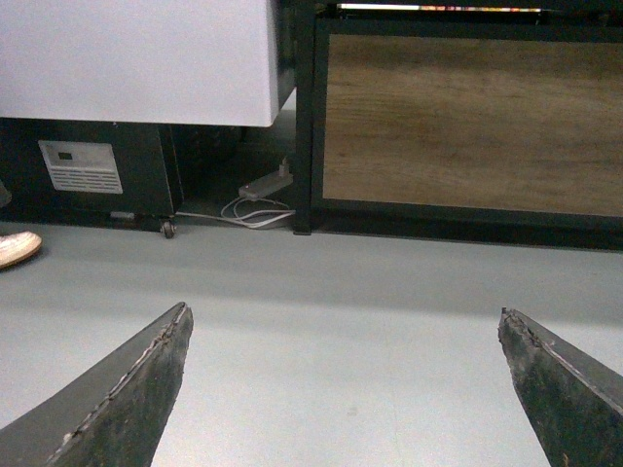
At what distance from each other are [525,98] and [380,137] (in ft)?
1.11

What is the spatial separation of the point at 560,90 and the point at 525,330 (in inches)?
39.34

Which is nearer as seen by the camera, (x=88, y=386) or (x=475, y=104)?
(x=88, y=386)

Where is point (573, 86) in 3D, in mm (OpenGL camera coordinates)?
(590, 340, -863)

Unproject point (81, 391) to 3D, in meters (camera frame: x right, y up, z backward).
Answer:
(-0.040, -0.027, -0.067)

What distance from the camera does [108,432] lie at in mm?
66

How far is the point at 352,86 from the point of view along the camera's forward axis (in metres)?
0.89

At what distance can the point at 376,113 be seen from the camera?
3.003ft

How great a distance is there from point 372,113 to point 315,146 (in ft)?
0.53

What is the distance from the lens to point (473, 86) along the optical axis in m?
0.88

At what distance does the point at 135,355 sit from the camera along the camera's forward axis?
7.6cm

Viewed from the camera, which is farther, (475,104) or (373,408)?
(475,104)

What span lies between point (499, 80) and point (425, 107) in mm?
168

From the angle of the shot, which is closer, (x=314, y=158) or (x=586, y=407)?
(x=586, y=407)

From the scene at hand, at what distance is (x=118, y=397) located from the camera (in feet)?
0.22

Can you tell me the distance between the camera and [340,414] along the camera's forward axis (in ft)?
2.17

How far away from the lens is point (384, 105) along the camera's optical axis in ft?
2.97

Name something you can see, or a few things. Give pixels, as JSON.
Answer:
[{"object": "panel", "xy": [467, 121]}, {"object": "shoe", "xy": [15, 248]}]
